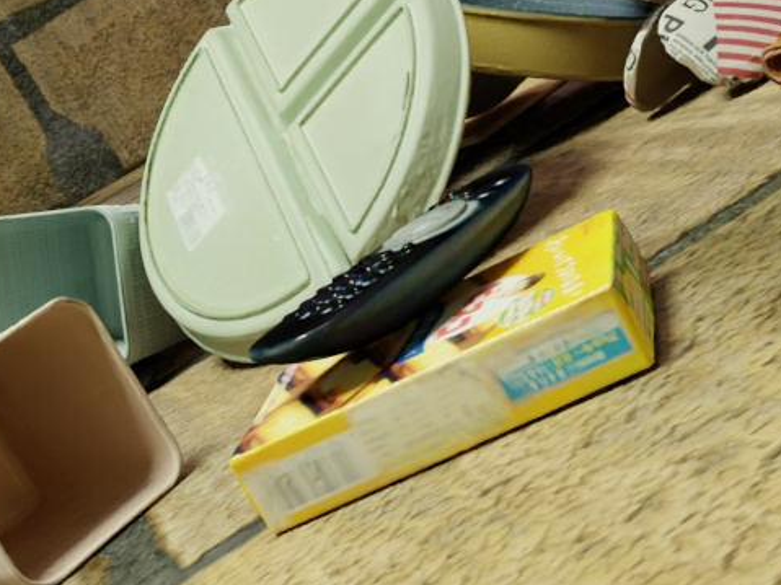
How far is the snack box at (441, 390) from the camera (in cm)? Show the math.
Endpoints: (235, 478), (650, 277)
Actual span ≈ 15.5 cm
Apparent span = sqrt((650 - 235)^2 + (478 - 277)^2) = 461 px
Focal length ≈ 1500 px
Depth = focal length * actual span / apparent span = 1500 * 15.5 / 461 = 50.4 cm
